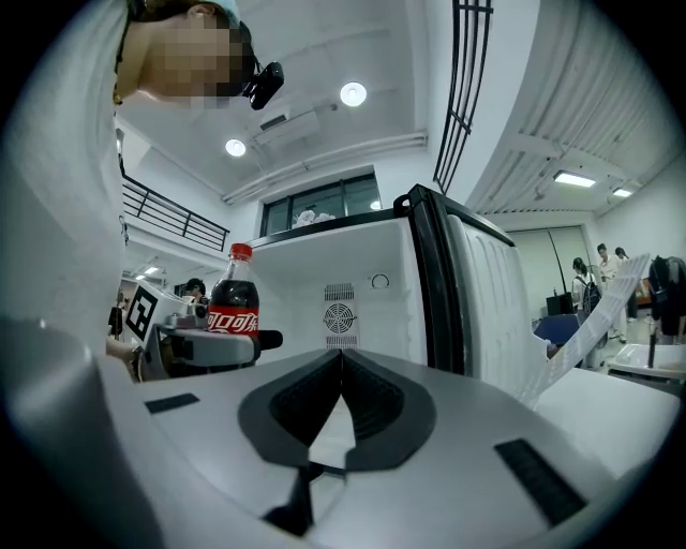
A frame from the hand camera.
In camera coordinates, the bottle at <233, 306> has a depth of 15 centimeters.
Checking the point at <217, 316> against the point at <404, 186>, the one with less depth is the point at <217, 316>.
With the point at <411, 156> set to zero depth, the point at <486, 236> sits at -302 centimeters.
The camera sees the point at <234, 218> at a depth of 452 centimeters.
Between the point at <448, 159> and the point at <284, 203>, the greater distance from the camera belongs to the point at <284, 203>.
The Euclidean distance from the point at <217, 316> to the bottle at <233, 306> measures 2 centimeters.
